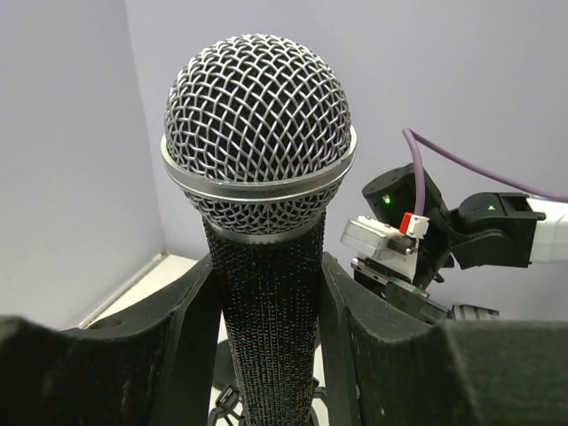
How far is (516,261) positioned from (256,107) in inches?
14.55

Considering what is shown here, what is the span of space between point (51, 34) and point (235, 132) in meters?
0.675

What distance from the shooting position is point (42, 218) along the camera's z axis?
1.977ft

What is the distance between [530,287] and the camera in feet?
2.313

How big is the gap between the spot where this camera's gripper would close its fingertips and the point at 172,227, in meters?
0.840

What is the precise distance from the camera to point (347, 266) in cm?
81.3

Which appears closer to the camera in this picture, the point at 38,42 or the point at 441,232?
the point at 441,232

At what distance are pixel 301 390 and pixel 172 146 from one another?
0.411 feet

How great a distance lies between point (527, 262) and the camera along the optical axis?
347 mm

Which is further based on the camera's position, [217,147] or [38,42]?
[38,42]

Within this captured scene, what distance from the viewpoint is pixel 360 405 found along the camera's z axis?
66mm

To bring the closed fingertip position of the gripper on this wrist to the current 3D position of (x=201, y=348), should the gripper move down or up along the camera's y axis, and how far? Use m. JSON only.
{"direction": "down", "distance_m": 0.021}

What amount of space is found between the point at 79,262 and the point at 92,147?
9.10 inches

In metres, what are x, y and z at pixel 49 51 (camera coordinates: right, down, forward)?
(-0.389, -0.273, 0.564)

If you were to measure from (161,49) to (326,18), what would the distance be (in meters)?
0.354

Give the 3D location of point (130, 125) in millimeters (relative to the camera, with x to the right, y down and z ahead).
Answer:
(-345, -204, 767)

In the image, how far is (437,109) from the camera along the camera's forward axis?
0.611m

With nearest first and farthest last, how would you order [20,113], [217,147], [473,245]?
[217,147], [473,245], [20,113]

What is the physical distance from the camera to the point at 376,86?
62.6cm

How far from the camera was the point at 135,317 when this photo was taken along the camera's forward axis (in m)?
0.080

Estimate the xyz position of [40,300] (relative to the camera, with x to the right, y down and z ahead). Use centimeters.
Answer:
(-44.7, 15.1, 62.4)

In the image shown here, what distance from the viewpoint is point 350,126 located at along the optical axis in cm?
9.1

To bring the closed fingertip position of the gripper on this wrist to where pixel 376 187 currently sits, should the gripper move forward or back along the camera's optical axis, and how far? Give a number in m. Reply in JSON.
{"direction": "forward", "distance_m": 0.239}

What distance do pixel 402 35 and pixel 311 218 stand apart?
0.600 meters

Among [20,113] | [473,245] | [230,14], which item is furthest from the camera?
[230,14]

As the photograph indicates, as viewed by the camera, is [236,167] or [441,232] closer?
[236,167]

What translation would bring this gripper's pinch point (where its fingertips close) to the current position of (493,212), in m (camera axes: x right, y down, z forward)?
(0.215, -0.023, 0.199)
